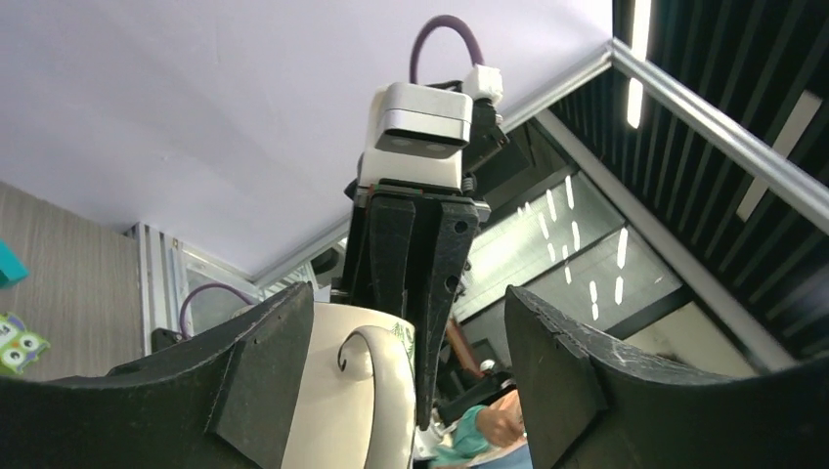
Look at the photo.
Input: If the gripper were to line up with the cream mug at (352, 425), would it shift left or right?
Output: left
